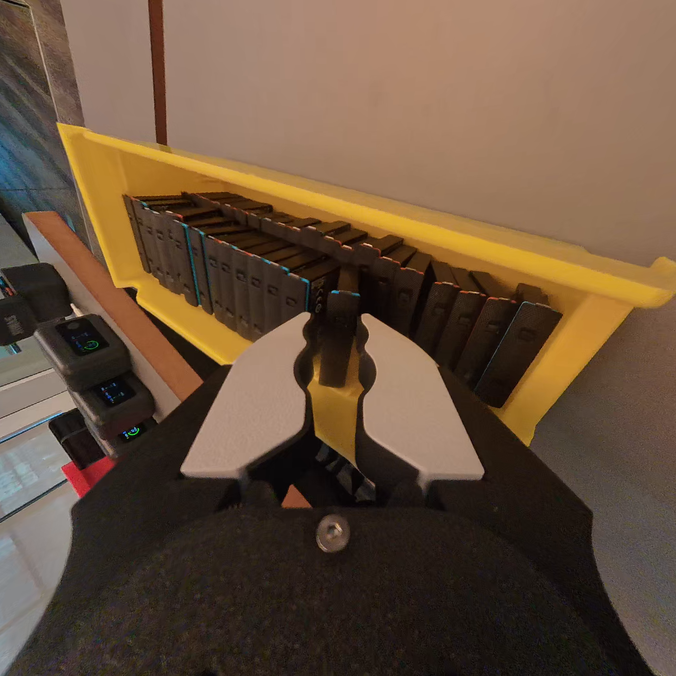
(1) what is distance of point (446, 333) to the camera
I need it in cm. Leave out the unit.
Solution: 14.3
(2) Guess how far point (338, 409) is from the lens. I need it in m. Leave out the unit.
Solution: 0.146
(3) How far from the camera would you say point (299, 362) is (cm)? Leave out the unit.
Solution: 9.6
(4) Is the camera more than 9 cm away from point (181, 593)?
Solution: no
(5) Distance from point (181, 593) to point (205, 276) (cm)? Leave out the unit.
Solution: 17.0
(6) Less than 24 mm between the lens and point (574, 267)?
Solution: no
